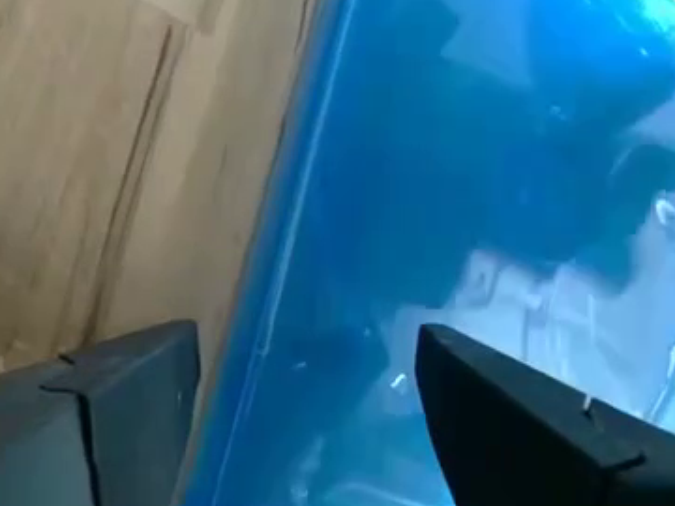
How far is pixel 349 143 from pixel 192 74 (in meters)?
0.035

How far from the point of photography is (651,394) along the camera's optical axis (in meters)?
0.172

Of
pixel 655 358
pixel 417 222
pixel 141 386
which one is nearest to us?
pixel 141 386

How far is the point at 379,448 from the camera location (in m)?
0.123

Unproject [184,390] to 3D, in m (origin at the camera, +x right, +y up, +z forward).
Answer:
(-0.024, -0.021, 0.091)

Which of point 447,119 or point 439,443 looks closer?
point 439,443

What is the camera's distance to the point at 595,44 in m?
0.169

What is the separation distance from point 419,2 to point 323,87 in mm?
34

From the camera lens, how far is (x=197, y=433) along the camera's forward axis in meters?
0.103

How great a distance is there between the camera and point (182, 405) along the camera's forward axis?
91 mm

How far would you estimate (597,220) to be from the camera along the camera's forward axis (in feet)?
0.540

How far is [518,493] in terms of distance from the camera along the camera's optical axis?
7.7cm

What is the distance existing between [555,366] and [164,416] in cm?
10.4

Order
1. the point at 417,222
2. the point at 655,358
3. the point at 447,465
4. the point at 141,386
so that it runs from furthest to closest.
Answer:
the point at 655,358, the point at 417,222, the point at 447,465, the point at 141,386

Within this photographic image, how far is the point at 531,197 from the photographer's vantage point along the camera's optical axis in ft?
0.498

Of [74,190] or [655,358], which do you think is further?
[655,358]

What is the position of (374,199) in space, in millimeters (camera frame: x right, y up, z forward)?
(7, 11, 127)

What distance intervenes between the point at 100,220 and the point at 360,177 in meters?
0.054

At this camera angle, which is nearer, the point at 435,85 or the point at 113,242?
the point at 113,242

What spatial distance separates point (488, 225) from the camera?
144mm

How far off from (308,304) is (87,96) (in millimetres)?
55

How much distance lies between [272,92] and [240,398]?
57 millimetres

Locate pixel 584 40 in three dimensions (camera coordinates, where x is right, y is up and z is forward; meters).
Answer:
(0.063, 0.055, 0.167)
